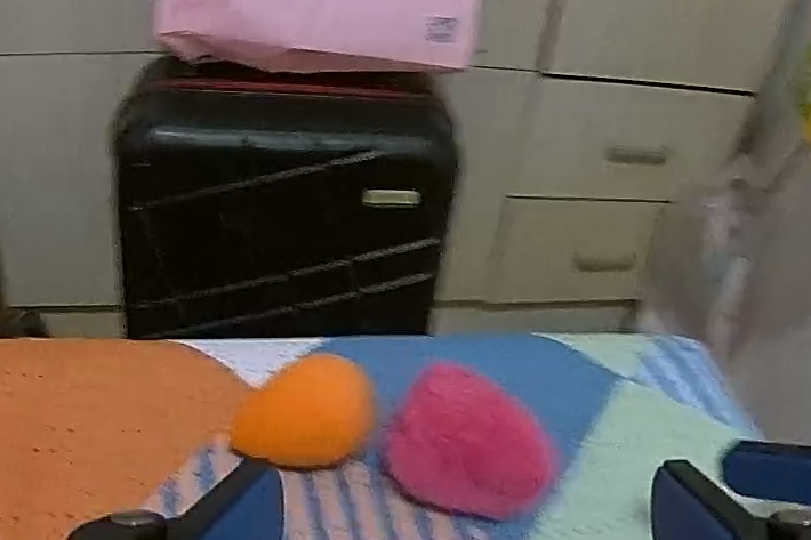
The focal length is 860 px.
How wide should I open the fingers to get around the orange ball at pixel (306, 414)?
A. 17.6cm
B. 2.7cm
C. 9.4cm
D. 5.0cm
D. 5.0cm
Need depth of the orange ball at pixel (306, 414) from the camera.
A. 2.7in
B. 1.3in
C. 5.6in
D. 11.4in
D. 11.4in
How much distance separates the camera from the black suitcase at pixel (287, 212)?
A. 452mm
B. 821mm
B. 821mm
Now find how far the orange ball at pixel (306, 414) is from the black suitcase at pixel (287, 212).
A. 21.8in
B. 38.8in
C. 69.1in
A. 21.8in
